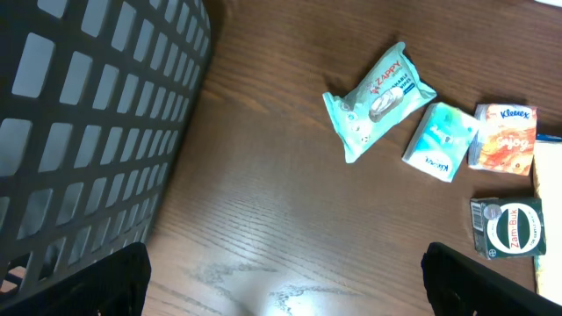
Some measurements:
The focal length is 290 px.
the teal wipes pack at (391, 93) along-axis distance ahead of gripper (meters):
0.225
the teal tissue pack at (448, 128) along-axis distance ahead of gripper (meters):
0.214
TCP correction for the teal wipes pack at (391, 93) (meters; use signs: + is right and down):
[0.113, -0.003]
the teal tissue pack at (448, 128) sideways distance from gripper (meters; use signs: + is right):
0.175
